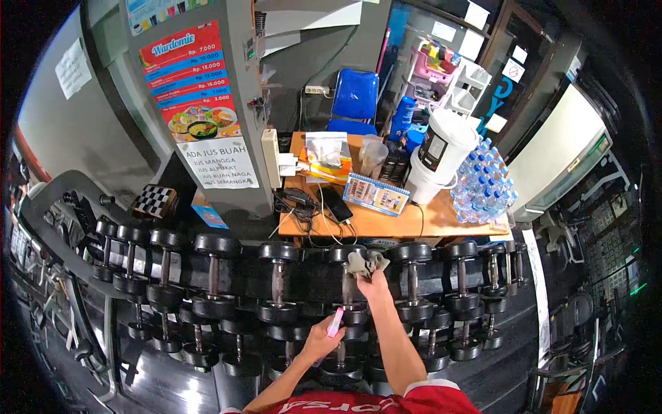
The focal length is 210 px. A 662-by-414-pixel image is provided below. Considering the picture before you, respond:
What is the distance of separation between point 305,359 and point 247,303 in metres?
0.323

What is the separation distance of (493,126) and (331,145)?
2.276 metres

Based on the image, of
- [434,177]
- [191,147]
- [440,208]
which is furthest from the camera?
[440,208]

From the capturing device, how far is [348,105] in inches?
63.45

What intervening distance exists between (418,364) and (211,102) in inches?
28.74

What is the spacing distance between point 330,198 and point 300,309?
1.613 feet

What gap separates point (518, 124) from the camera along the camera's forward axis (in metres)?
1.715

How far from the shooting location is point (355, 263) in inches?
21.07

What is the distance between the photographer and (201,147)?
18.86 inches

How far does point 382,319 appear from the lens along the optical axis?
0.427 m

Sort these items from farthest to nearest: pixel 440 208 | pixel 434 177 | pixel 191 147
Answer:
pixel 440 208, pixel 434 177, pixel 191 147

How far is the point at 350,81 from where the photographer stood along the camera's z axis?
56.80 inches

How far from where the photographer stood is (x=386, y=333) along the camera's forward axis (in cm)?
41.2

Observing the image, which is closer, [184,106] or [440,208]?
[184,106]

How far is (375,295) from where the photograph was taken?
0.458 meters

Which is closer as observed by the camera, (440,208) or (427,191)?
(427,191)

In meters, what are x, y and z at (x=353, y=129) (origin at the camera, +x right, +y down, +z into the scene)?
(0.197, -0.723, 1.748)

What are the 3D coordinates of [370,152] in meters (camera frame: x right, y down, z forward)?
(0.165, -0.246, 0.841)

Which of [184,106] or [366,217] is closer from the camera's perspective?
[184,106]

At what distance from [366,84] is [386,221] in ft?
4.035

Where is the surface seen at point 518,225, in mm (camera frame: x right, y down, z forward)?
(2099, 151, 1662)

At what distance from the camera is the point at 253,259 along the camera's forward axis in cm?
65.7

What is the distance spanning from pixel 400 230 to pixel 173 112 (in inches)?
33.74
